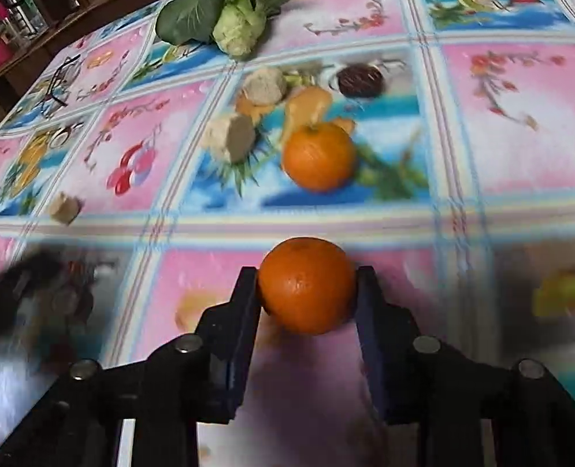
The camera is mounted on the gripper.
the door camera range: not found
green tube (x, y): can't see any green tube
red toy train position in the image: not in view
